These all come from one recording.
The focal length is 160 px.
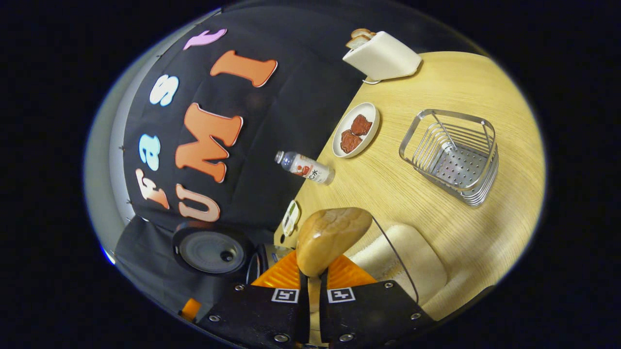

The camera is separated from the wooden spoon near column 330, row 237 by 0.08 m.
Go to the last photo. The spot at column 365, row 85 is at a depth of 0.53 m.
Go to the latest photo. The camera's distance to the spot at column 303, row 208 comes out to 0.66 m.
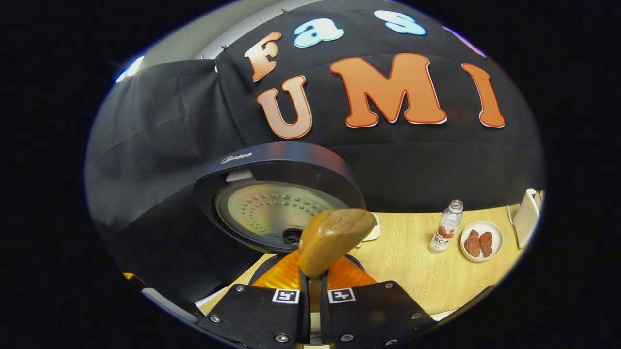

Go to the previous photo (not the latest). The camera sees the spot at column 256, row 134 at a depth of 0.63 m.
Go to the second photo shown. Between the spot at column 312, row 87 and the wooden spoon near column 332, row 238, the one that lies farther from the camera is the spot at column 312, row 87.
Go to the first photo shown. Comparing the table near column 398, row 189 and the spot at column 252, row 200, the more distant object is the spot at column 252, row 200.
